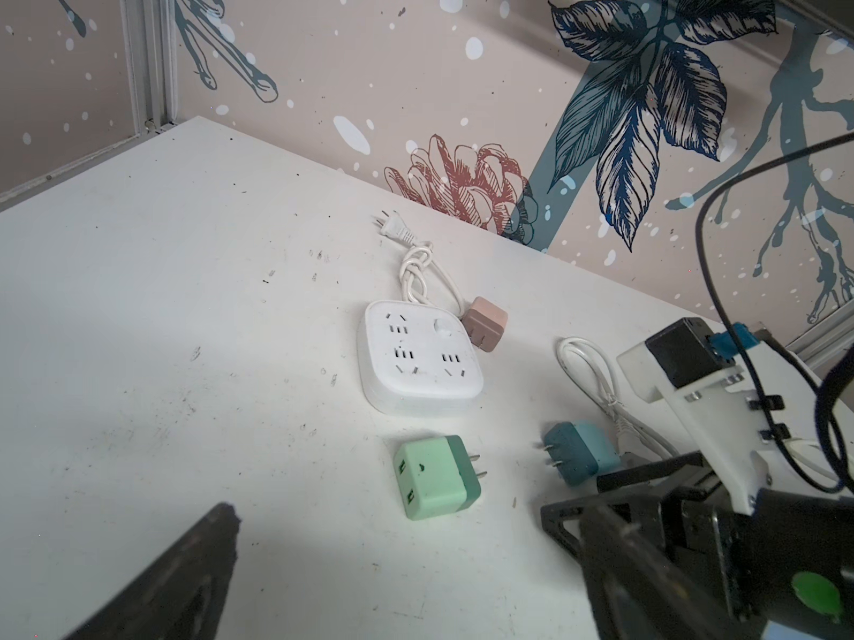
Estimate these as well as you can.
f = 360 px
Compared with the fingertips, the mint-green two-tone plug at [438, 478] sits off to the side by 2.2 centimetres right.
